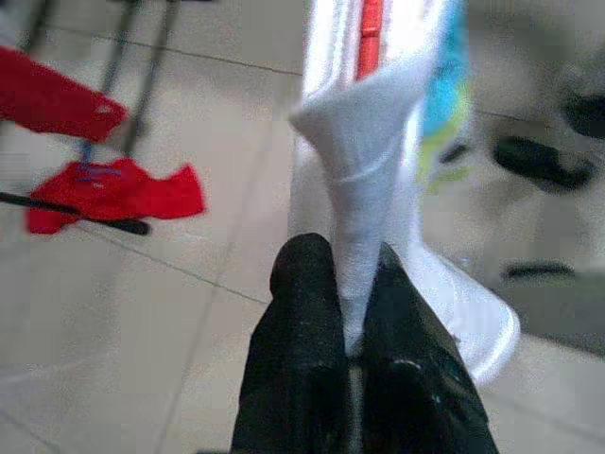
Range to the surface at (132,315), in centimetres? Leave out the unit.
91.7
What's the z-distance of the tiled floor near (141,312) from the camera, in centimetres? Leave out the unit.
91.3
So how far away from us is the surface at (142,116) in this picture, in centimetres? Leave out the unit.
98.8
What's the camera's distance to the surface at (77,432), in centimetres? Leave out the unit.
91.1
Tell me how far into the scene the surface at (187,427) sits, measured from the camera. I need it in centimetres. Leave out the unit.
85.7
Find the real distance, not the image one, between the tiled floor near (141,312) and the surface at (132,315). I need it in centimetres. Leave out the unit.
2.4
